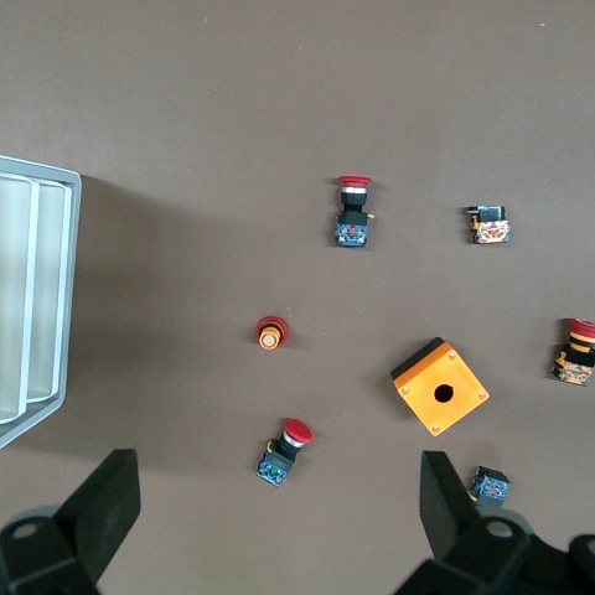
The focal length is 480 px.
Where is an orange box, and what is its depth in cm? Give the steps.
Pixel: (435, 383)
Edges: (414, 355), (462, 417)
Apparent size = sqrt((462 - 414)**2 + (417 - 355)**2) = 78 px
Actual size ~ 8.8 cm
Depth = focal length * actual size / apparent size = 480 * 8.8 / 78 = 54.2 cm
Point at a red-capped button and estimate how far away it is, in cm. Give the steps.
Pixel: (298, 430)
Edges: (288, 420), (309, 441)
Apparent size = sqrt((309 - 288)**2 + (441 - 420)**2) = 30 px
Actual size ~ 3.6 cm
Depth = focal length * actual size / apparent size = 480 * 3.6 / 30 = 57.6 cm
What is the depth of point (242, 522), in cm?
62.8
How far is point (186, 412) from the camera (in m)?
0.603
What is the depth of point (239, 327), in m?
0.585
